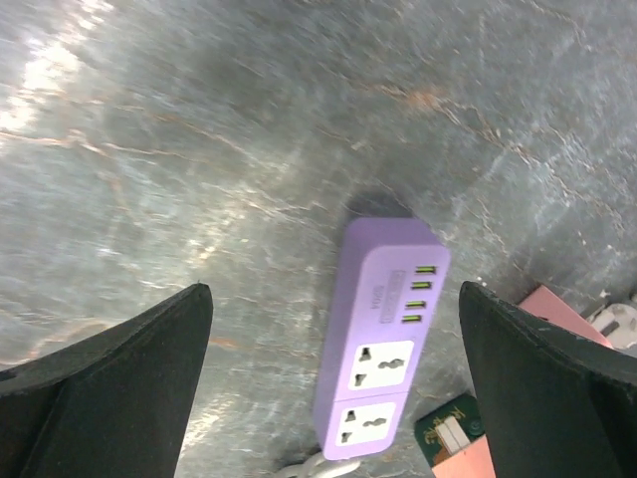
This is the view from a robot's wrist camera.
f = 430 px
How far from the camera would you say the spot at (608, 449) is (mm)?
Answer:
~65 millimeters
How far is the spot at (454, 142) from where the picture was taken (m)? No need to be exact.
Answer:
~0.22 meters
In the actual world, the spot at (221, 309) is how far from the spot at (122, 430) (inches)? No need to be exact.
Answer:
~6 inches
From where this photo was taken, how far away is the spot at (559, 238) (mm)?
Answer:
~275 millimeters
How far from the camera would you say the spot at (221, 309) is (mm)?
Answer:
~234 millimeters
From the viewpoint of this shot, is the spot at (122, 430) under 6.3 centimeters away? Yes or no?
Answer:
No
